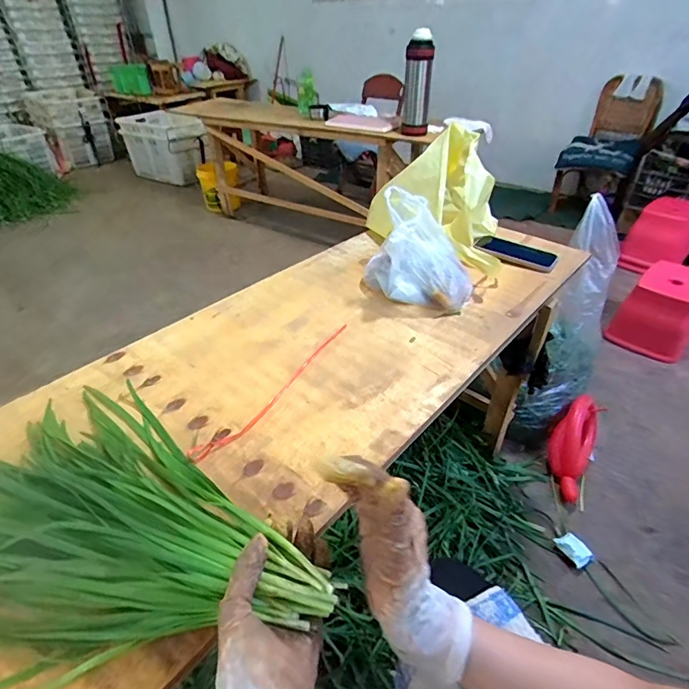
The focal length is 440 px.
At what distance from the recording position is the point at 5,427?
1.870 feet

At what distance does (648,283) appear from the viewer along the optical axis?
1.539 meters

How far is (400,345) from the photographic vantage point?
70.6cm

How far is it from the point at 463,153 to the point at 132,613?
1013 mm

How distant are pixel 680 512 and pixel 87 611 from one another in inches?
51.83

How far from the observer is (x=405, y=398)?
0.608 meters

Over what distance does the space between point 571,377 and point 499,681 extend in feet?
3.501

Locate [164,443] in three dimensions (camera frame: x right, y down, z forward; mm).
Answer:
(-222, 122, 546)

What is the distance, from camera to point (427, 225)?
804 mm

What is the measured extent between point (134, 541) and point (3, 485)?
215 millimetres

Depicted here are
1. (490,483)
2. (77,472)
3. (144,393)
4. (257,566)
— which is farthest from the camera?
(490,483)

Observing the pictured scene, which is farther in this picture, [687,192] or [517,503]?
[687,192]

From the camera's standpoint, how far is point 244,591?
0.339m

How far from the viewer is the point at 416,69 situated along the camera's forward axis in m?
1.825

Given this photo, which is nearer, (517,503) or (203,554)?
(203,554)

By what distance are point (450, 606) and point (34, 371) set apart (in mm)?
1880

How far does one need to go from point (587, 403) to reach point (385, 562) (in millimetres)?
1137

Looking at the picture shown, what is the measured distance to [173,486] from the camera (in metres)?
0.463

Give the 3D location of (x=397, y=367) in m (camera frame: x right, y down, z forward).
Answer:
(0.078, 0.034, 0.656)

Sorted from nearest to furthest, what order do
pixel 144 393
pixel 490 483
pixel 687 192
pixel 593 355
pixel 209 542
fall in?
pixel 209 542 → pixel 144 393 → pixel 490 483 → pixel 593 355 → pixel 687 192

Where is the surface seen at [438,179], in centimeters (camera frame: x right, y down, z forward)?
(19.5, -34.3, 92.0)

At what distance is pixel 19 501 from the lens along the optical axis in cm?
46.4

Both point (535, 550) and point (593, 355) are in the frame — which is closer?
point (535, 550)
